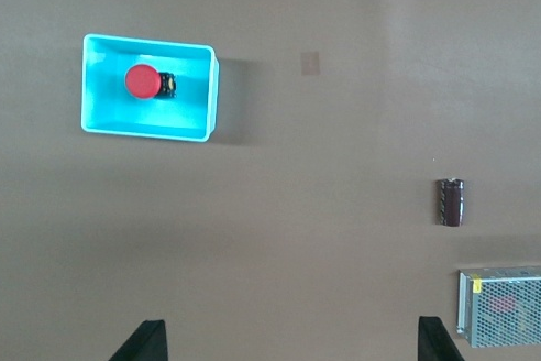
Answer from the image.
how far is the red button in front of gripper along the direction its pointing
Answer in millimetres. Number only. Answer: 325
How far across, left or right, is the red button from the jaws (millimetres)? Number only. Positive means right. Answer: -190
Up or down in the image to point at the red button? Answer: up
